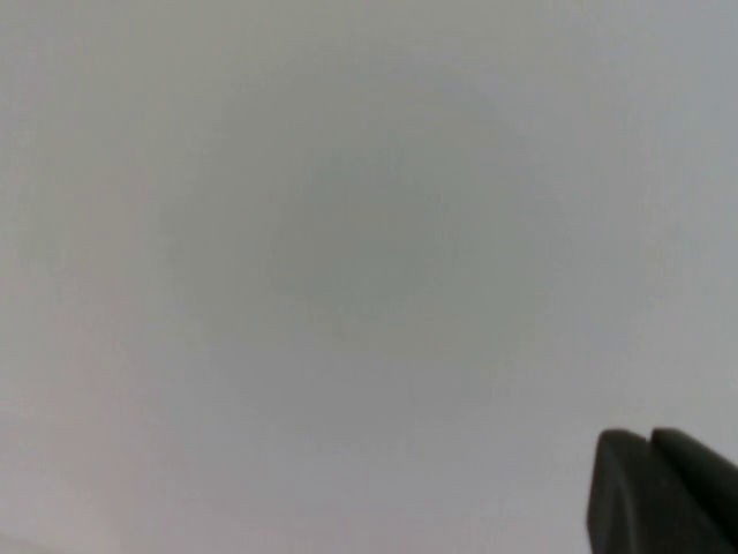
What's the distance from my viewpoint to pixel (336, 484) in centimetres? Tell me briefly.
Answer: The scene depth at pixel (336, 484) is 53.7 cm.
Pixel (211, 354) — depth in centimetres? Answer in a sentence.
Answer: Seen from the camera, pixel (211, 354) lies at a depth of 53.3 cm.
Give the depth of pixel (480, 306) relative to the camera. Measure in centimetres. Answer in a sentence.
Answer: The distance between the camera and pixel (480, 306) comes out to 48.2 cm.
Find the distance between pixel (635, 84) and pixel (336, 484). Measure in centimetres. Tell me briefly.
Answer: Pixel (635, 84) and pixel (336, 484) sit about 35.0 cm from each other.
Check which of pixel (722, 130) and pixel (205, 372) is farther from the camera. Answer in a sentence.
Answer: Of pixel (722, 130) and pixel (205, 372), the one farther from the camera is pixel (205, 372).
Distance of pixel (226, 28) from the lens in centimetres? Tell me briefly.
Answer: Pixel (226, 28) appears at a camera distance of 45.8 cm.
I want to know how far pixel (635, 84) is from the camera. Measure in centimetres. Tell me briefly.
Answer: The image puts pixel (635, 84) at a depth of 43.0 cm.
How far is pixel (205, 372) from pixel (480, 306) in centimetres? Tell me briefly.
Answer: The Euclidean distance from pixel (205, 372) to pixel (480, 306) measures 21.6 cm.
